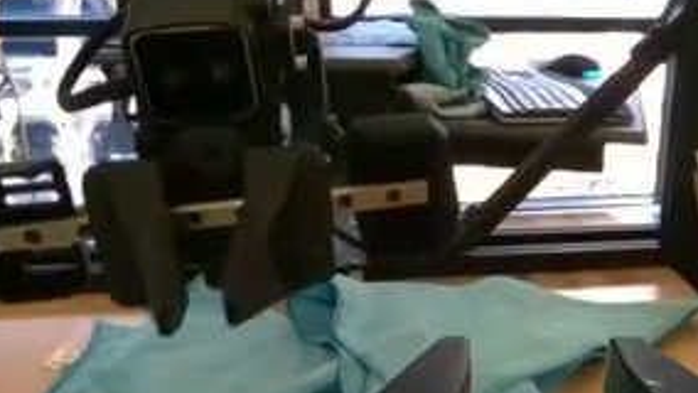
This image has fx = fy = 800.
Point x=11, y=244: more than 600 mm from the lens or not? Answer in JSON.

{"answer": false}

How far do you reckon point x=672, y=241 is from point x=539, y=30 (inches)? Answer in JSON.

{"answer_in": 104.8}

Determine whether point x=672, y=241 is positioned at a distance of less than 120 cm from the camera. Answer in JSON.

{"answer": true}

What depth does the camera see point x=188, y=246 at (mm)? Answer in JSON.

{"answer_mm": 329}

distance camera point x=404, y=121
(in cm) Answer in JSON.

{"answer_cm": 32.6}

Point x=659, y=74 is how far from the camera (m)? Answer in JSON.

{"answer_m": 0.710}

